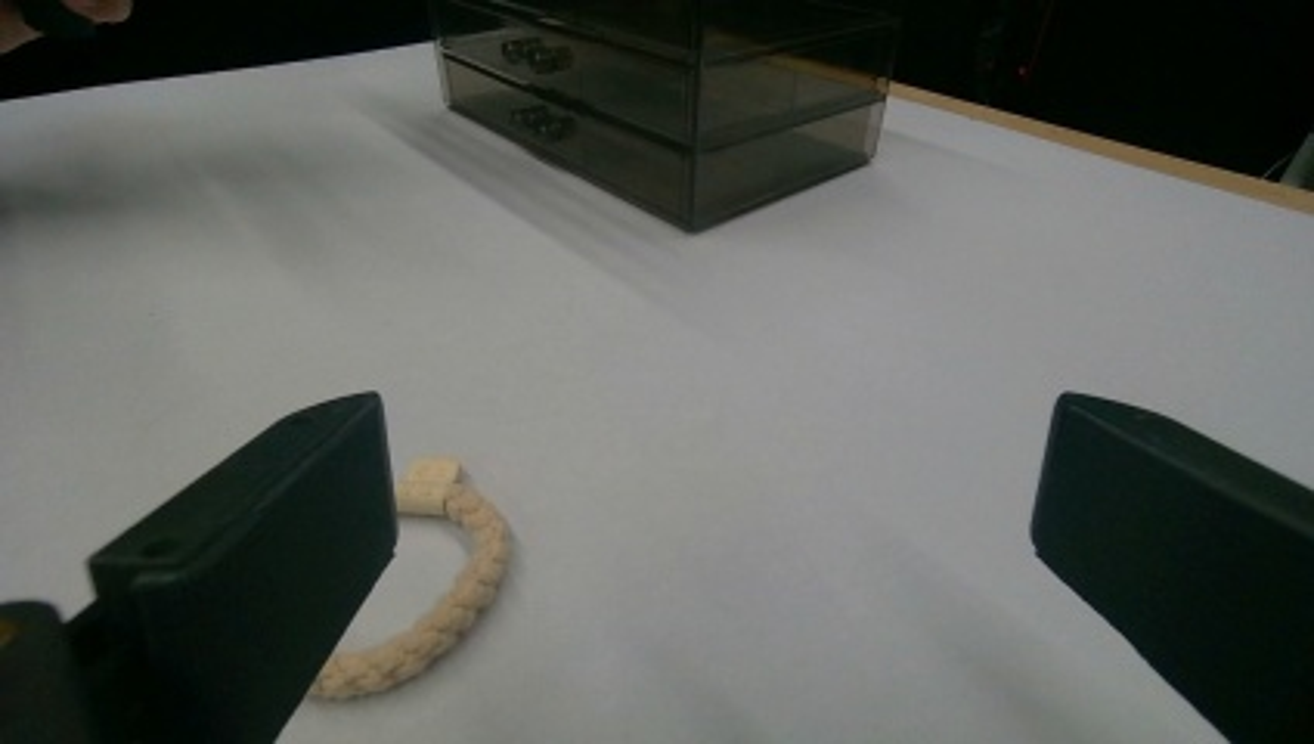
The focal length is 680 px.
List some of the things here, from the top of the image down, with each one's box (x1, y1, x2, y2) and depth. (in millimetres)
1. transparent gray drawer box: [431, 0, 899, 229], 275 mm
2. beige braided rope ring: [310, 459, 511, 701], 168 mm

